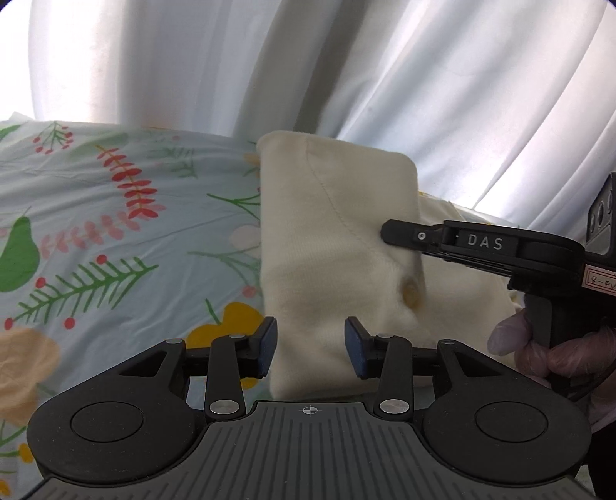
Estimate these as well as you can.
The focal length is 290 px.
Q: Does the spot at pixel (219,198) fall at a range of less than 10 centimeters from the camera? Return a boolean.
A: False
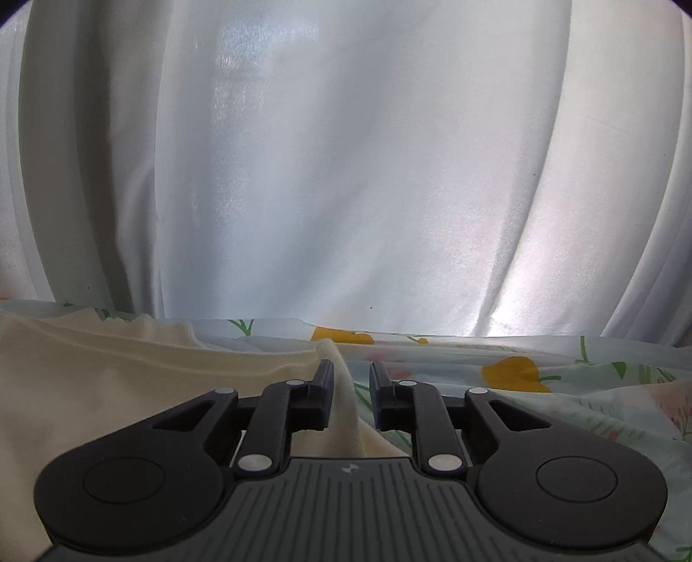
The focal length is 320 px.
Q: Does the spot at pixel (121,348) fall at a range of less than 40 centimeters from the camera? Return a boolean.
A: True
